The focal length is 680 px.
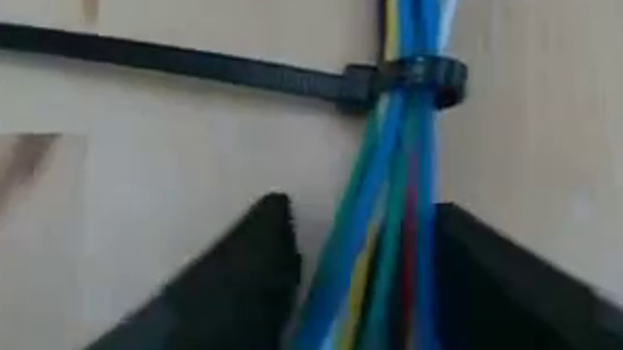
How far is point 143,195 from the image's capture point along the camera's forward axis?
0.343ft

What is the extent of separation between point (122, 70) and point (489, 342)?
2.77 inches

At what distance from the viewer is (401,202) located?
0.101 m

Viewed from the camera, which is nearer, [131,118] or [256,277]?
[256,277]

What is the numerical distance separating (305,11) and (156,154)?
0.034m

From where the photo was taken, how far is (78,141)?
10.9 centimetres

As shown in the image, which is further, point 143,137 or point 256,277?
point 143,137

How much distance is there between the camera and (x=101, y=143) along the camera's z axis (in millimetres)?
108

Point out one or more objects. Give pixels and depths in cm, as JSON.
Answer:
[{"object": "black ziptie", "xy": [410, 82], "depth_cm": 10.2}]

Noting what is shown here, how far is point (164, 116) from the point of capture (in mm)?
108

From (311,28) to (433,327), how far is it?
2.01 inches

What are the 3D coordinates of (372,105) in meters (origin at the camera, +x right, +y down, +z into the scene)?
(0.009, -0.011, 0.106)

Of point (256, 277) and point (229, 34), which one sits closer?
point (256, 277)

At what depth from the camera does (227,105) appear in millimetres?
109

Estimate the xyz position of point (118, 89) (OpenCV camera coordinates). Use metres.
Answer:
(-0.032, -0.014, 0.110)

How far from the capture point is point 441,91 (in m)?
0.103

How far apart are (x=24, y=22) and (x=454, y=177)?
0.253 feet

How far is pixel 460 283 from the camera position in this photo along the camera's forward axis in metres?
0.087
